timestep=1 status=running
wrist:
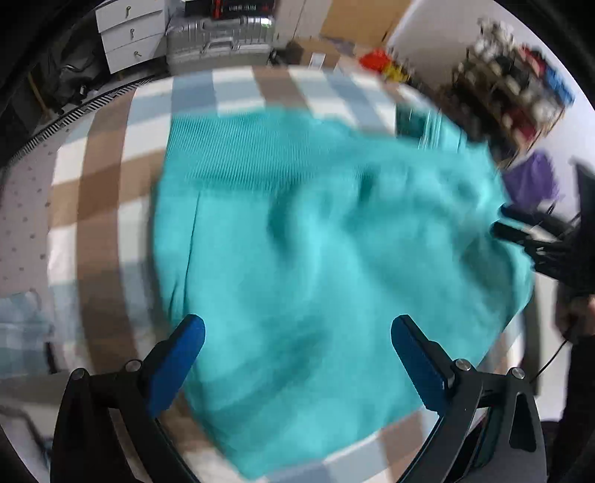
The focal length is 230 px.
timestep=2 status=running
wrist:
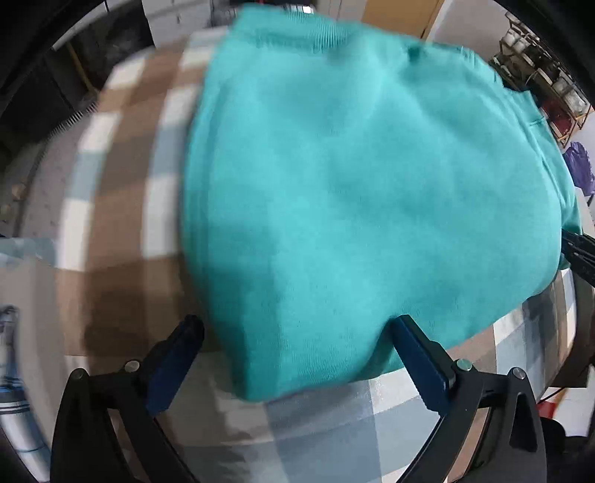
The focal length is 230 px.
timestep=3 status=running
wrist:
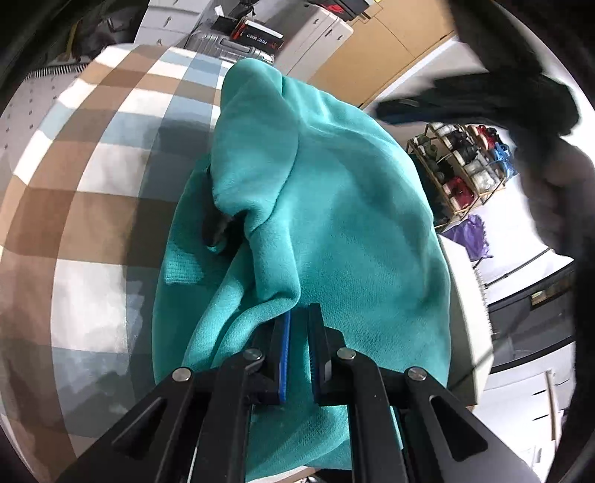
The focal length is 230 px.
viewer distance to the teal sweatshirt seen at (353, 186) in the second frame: 12 centimetres.
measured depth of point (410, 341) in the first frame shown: 9 centimetres.
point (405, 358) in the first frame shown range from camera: 9 centimetres.
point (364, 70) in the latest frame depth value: 123 centimetres.
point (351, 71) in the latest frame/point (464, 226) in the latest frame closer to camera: Point (464, 226) in the latest frame.
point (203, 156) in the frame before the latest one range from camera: 11 centimetres.
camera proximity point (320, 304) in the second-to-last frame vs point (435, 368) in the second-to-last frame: Point (435, 368) in the second-to-last frame.
